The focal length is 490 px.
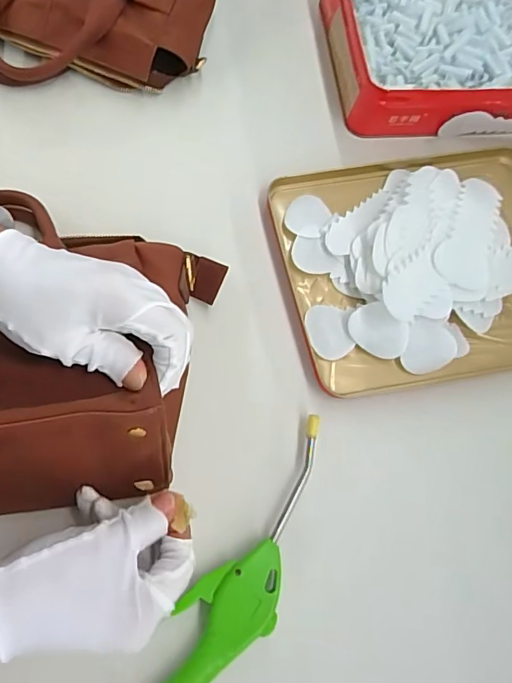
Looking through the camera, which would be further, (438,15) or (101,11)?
(438,15)

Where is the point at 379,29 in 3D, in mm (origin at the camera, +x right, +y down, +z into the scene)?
(116, -313, 507)

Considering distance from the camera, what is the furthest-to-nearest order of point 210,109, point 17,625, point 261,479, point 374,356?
1. point 210,109
2. point 374,356
3. point 261,479
4. point 17,625

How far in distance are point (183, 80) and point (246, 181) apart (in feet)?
0.443

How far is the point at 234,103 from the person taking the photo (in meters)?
0.475

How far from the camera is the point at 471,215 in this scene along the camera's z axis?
17.84 inches

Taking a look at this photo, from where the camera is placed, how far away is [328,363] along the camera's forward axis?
41.0 cm

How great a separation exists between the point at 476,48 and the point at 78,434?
0.509m

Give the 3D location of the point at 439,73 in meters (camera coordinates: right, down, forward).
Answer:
(0.165, -0.255, 0.493)

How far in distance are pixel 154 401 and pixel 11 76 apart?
0.374m

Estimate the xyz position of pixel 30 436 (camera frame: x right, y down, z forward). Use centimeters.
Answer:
(-12.8, 5.3, 25.6)

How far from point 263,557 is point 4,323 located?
22.8 centimetres

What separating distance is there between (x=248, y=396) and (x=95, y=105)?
32.6cm

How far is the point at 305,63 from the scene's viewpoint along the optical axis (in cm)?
49.5

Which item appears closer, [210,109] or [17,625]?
[17,625]

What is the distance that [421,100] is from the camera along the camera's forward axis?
1.495 ft

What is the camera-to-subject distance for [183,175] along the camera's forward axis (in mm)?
442

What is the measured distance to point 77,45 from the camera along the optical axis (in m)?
0.437

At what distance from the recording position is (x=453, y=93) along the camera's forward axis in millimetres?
454

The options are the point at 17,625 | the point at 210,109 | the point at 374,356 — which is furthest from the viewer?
the point at 210,109

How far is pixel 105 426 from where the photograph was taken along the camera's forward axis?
0.860 feet

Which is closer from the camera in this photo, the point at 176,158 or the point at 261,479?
the point at 261,479

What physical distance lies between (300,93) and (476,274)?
0.234 metres
